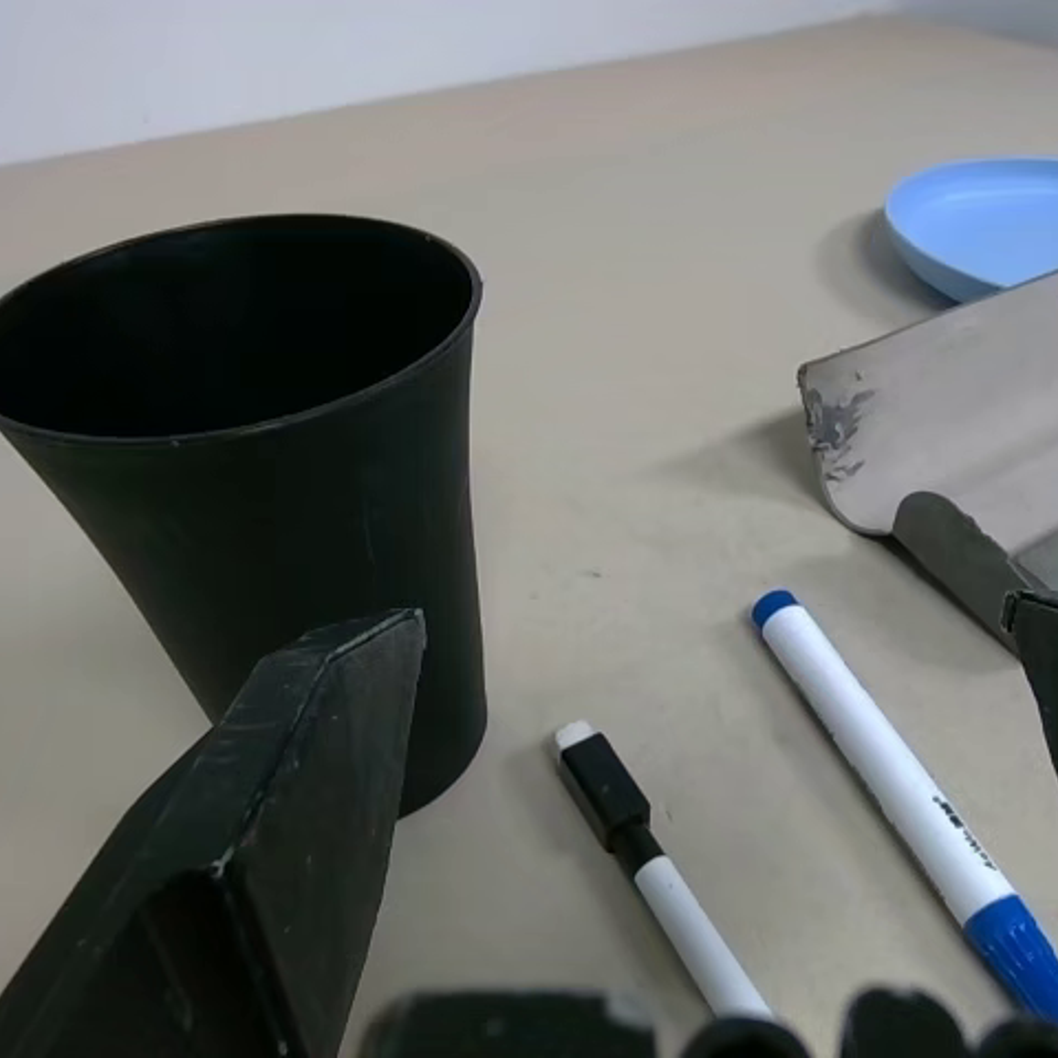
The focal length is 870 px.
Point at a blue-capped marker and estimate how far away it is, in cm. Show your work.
Location: (997, 924)
Edges: (908, 847), (957, 813)
Span in pixels = sqrt((957 - 908)^2 + (847 - 813)^2) = 60 px
Actual span ≈ 1.3 cm
Depth = focal length * actual span / span in pixels = 870 * 1.3 / 60 = 18.9 cm
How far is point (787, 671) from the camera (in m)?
0.231
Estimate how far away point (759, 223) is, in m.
0.458
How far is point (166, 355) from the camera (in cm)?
17.6
